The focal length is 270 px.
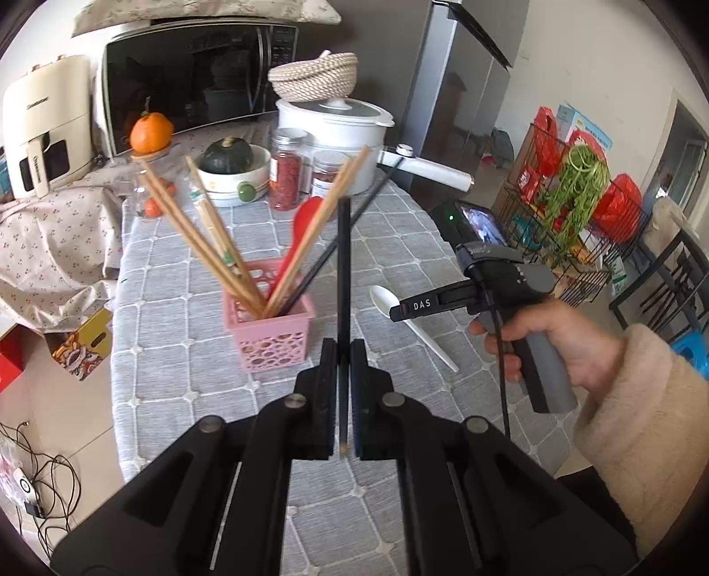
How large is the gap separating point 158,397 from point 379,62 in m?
0.819

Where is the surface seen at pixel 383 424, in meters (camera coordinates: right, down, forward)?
(0.011, 0.041, 0.069)

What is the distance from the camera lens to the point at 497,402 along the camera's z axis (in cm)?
28.0

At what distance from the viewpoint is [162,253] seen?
1.201 feet

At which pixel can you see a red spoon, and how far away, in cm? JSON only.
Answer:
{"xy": [301, 231], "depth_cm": 25.7}

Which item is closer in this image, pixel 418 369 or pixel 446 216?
pixel 446 216

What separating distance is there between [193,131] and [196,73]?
0.148m

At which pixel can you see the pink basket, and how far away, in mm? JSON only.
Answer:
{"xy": [270, 337], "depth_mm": 237}

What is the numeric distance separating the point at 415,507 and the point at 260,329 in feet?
0.647

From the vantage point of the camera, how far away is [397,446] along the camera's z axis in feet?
0.201

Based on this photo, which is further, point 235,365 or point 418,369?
point 418,369

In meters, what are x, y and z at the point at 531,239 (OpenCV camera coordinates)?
(0.438, -0.092, 0.519)

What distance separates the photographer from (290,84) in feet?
1.306

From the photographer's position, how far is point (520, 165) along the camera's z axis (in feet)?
2.898

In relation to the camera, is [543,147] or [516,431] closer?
[516,431]

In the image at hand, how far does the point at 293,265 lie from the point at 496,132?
262.1 cm

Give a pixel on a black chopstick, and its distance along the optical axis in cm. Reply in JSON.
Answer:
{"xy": [342, 275], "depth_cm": 11.8}

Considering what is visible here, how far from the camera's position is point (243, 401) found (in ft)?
0.823

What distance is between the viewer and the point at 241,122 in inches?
22.60

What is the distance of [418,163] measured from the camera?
0.510m
